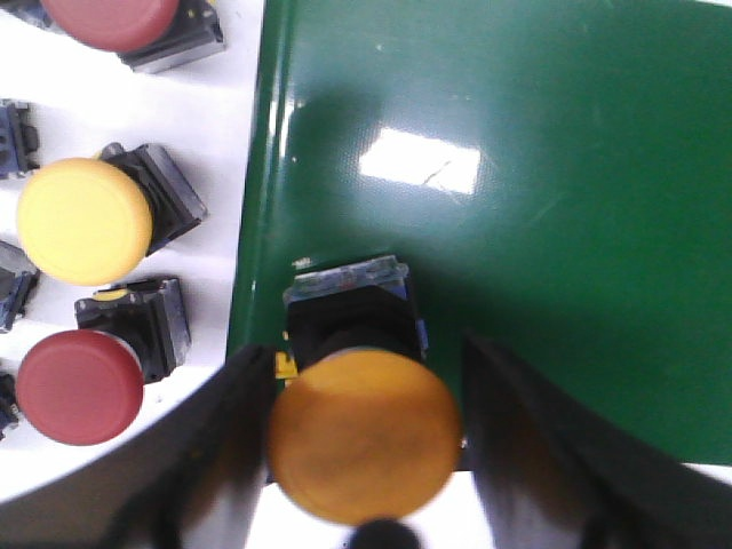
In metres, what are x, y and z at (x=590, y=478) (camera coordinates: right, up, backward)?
(0.028, -0.029, -0.070)

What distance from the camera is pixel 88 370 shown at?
0.578ft

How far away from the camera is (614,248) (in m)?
0.184

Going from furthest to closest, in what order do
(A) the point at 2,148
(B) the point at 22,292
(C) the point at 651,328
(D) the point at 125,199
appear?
(B) the point at 22,292
(A) the point at 2,148
(C) the point at 651,328
(D) the point at 125,199

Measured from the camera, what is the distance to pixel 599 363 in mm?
191

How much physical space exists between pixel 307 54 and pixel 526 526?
0.134m

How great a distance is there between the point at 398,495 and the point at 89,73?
0.207 m

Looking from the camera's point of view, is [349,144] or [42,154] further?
[42,154]

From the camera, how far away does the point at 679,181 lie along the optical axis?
18.0 centimetres

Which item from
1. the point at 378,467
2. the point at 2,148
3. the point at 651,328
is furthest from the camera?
the point at 2,148

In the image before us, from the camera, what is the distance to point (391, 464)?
0.106 meters

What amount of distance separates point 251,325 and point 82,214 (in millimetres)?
60

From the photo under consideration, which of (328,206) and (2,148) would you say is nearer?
(328,206)

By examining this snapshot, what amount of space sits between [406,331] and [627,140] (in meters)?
0.095

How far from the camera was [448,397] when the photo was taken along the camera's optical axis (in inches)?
4.40

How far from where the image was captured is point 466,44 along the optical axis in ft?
0.551

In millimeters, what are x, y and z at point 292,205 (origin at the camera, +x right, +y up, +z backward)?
(-23, 14, -175)

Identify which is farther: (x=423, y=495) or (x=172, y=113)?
(x=172, y=113)

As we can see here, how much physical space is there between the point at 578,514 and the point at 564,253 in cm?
12.1

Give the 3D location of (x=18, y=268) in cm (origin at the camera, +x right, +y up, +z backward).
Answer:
(-13.9, -0.8, -22.6)

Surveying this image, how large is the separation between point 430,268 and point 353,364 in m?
0.077

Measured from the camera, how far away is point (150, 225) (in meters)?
0.171

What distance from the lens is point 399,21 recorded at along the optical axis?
165 millimetres
